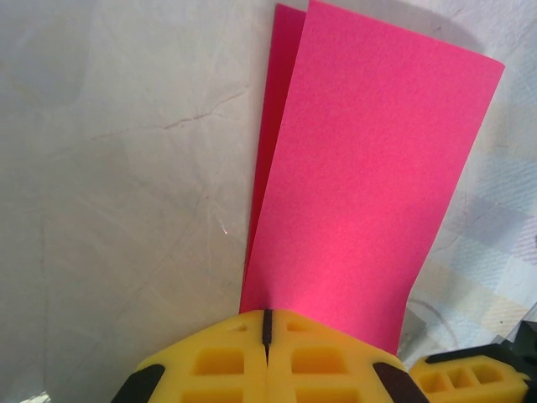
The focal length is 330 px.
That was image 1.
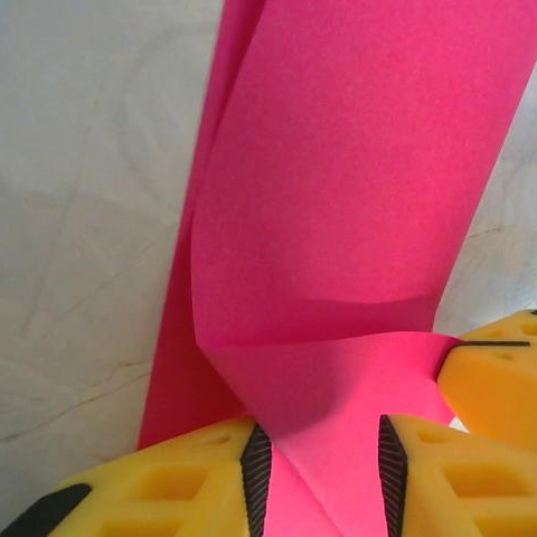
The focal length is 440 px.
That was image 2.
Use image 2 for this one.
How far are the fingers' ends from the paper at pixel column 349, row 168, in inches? 2.2 inches
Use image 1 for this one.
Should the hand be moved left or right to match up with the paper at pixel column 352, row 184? right
